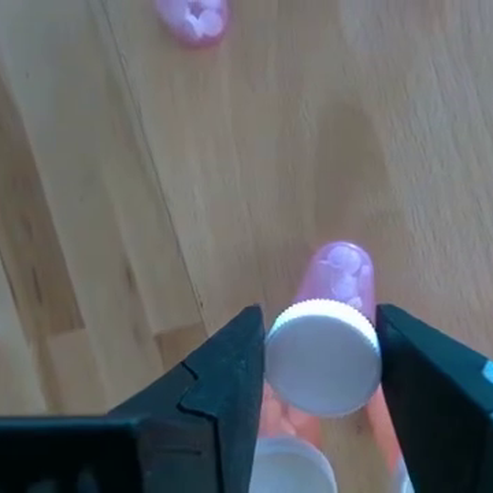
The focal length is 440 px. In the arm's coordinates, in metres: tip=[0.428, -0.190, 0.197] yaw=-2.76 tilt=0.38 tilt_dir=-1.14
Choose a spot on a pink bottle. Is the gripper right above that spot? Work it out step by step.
Pink bottle: pixel (319, 348)
Spot straight below the gripper: (326, 322)
Gap right in the picture ≈ -0.003 m
Gap up in the picture ≈ -0.004 m
Picture right, in the arm's axes = (cos(yaw), sin(yaw)) = (cos(-2.76), sin(-2.76)) = (-0.928, -0.372)
Picture up, in the arm's axes = (-sin(yaw), cos(yaw)) = (0.372, -0.928)
Move = gap right · picture right + gap up · picture up = -0.003 · (-0.928, -0.372) + (-0.004) · (0.372, -0.928) = (0.001, 0.005) m
Target = tip + move = (0.428, -0.190) + (0.001, 0.005) = (0.429, -0.185) m
Distance to move = √(0.001² + 0.005²) = 0.005 m
Lined up (within 0.02 m)? 0.005 < 0.02, so yes
